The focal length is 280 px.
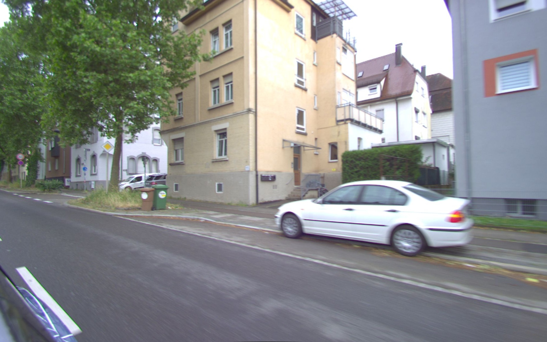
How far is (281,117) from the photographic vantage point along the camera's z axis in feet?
58.9

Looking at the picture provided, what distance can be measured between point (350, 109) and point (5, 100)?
1125 inches

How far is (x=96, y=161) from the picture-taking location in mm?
32333

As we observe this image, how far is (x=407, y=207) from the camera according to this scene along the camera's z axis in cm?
550

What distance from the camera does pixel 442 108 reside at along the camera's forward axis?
3690 centimetres

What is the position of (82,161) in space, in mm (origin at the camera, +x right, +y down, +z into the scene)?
(-22800, -991, 34768)

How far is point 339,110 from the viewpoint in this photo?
20005mm

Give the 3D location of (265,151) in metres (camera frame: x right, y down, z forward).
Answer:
(-0.19, -1.05, 16.73)

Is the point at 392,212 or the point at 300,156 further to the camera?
the point at 300,156

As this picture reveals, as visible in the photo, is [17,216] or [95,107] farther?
[95,107]

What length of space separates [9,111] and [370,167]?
30.7m

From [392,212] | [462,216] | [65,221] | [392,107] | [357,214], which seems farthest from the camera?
[392,107]

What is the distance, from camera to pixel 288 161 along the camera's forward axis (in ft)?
60.2

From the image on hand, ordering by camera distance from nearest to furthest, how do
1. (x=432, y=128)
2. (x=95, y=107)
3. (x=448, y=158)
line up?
(x=95, y=107) < (x=448, y=158) < (x=432, y=128)

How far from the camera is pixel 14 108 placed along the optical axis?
24.9 meters

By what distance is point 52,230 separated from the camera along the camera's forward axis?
7872 millimetres

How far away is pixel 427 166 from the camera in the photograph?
1701cm

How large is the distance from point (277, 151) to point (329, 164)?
16.0 ft

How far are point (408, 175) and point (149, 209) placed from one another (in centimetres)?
1301

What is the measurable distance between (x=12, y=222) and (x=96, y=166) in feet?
83.7

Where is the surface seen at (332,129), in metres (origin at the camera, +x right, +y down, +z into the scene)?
(4.56, -2.84, 20.35)

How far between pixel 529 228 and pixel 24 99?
41823 millimetres

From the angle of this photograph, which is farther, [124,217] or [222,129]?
[222,129]
